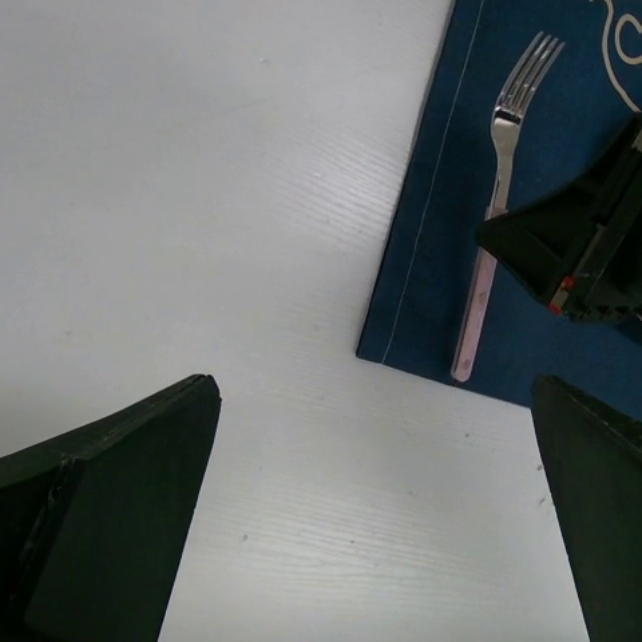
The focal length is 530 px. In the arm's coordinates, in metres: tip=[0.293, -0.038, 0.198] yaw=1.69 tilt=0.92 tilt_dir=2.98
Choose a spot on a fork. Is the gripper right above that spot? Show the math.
Fork: at (534, 63)
Spot straight below the gripper: (281, 348)
Gap right in the image ~ 0.180 m
Gap up in the image ~ 0.201 m
Image right, in the arm's axes = (cos(yaw), sin(yaw)) = (cos(1.69), sin(1.69)) = (-0.119, 0.993)
Image up, in the arm's axes = (-sin(yaw), cos(yaw)) = (-0.993, -0.119)
Move = gap right * image right + gap up * image up = 0.180 * (-0.119, 0.993) + 0.201 * (-0.993, -0.119) = (-0.221, 0.155) m
New position = tip + move = (0.293, -0.038) + (-0.221, 0.155) = (0.072, 0.117) m
Distance to move = sqrt((-0.221)**2 + 0.155**2) = 0.270 m
Lined up (within 0.02 m)? 0.270 >= 0.02, so no
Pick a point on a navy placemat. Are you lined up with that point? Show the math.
Navy placemat: at (629, 56)
Spot straight below the gripper: (281, 348)
Gap right in the image ~ 0.267 m
Gap up in the image ~ 0.220 m
Image right, in the arm's axes = (cos(yaw), sin(yaw)) = (cos(1.69), sin(1.69)) = (-0.119, 0.993)
Image up, in the arm's axes = (-sin(yaw), cos(yaw)) = (-0.993, -0.119)
Move = gap right * image right + gap up * image up = 0.267 * (-0.119, 0.993) + 0.220 * (-0.993, -0.119) = (-0.250, 0.239) m
New position = tip + move = (0.293, -0.038) + (-0.250, 0.239) = (0.043, 0.201) m
Distance to move = sqrt((-0.250)**2 + 0.239**2) = 0.346 m
Lined up (within 0.02 m)? 0.346 >= 0.02, so no
